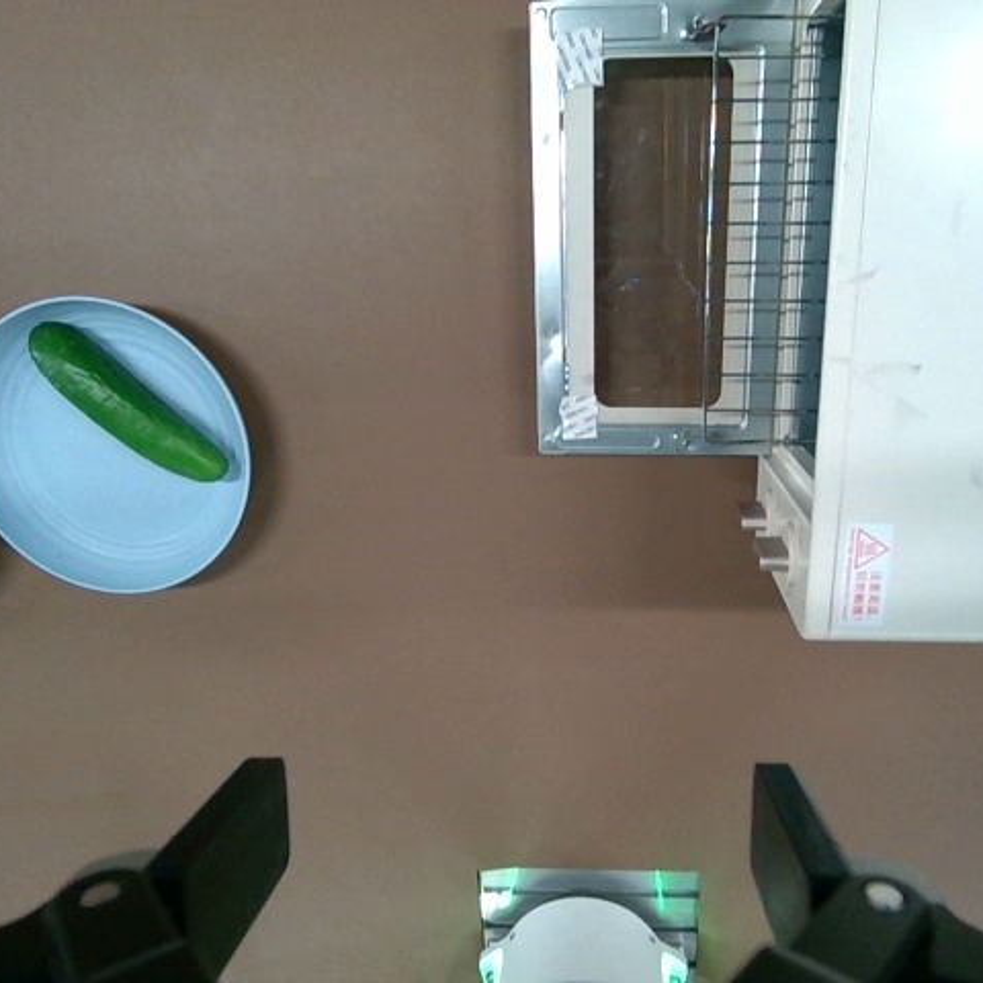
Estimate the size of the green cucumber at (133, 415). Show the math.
Actual span ≈ 15.9 cm
Endpoints: (33, 329), (208, 479)
Apparent span = sqrt((208 - 33)^2 + (479 - 329)^2) = 230 px
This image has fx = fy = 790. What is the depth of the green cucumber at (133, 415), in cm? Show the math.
Distance = focal length * actual span / apparent span = 790 * 15.9 / 230 = 54.6 cm
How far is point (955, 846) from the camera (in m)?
0.680
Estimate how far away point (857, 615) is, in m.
0.405
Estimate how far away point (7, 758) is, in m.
0.694
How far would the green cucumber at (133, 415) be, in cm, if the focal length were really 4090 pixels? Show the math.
Distance = focal length * actual span / apparent span = 4090 * 15.9 / 230 = 282.7 cm
